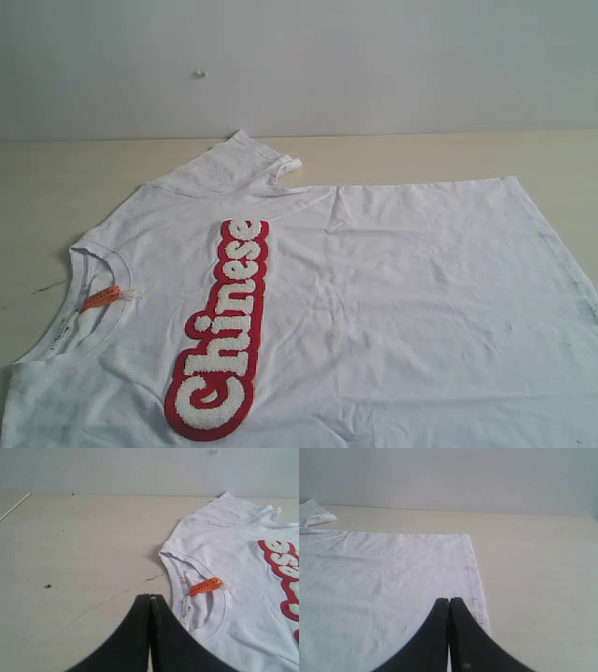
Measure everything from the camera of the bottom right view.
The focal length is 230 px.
(1) How far is the shirt seen at column 382, row 583 displaced sideways from the gripper fingers (inches)? Positive means left.
Solution: 4.4
(2) After going 22 inches forward, am I still short of the shirt seen at column 382, row 583? Reply YES or NO.
Solution: NO
